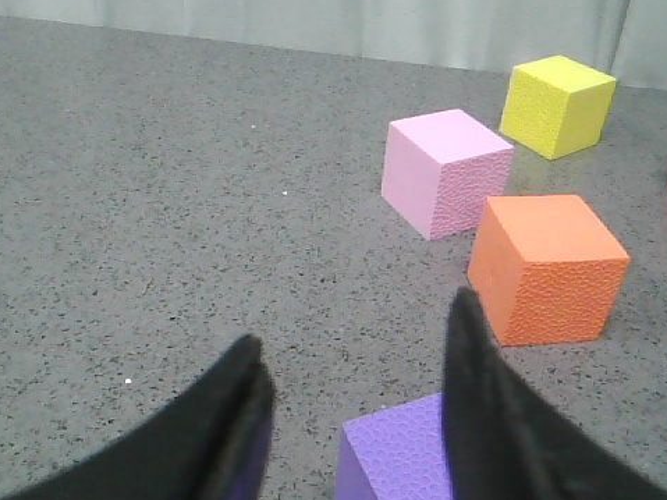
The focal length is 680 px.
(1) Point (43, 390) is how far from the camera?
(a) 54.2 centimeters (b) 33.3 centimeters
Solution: (b) 33.3 centimeters
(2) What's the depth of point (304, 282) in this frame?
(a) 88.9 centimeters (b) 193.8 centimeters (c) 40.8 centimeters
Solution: (c) 40.8 centimeters
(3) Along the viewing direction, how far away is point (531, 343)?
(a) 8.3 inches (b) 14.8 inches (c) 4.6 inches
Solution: (b) 14.8 inches
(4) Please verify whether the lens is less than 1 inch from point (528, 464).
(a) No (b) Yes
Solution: (a) No
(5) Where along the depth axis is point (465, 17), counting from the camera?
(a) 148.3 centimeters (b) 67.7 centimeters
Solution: (b) 67.7 centimeters
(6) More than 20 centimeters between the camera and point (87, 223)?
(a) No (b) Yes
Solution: (b) Yes
